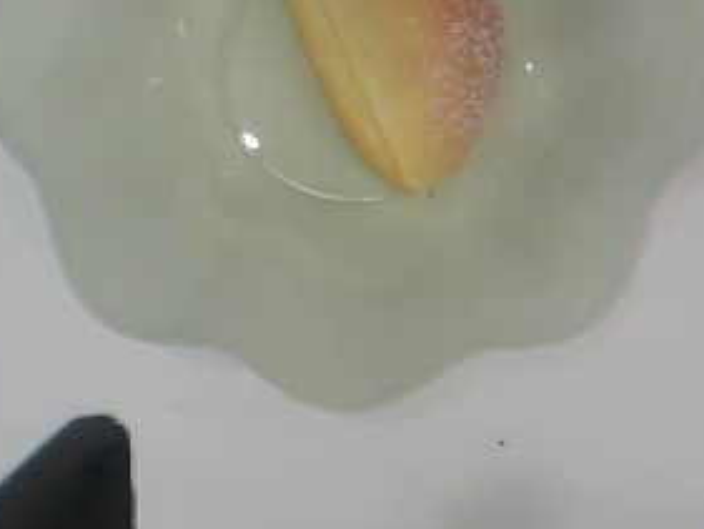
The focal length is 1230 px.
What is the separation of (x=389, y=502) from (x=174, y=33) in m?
0.169

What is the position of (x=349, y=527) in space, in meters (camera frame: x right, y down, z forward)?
(-0.001, 0.084, 0.404)

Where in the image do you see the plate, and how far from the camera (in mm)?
(103,219), 367 mm

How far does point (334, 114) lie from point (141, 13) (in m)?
0.075

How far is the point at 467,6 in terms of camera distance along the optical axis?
35.4 centimetres

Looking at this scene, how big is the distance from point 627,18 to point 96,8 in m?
0.167

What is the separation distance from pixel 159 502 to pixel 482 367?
0.369 ft

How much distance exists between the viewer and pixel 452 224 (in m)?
0.407

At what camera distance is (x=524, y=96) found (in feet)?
1.357

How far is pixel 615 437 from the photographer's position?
16.06 inches

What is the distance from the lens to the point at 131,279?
0.363 metres

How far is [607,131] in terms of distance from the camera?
38.9 centimetres

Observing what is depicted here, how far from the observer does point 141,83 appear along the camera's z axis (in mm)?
397

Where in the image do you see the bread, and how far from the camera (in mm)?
[379,6], 353 mm

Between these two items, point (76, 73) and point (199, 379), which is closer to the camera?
point (76, 73)

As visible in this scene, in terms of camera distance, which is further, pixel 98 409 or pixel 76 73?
pixel 98 409

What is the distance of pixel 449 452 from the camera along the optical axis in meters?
0.407

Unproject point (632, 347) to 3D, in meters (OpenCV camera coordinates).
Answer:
(0.094, 0.028, 0.411)
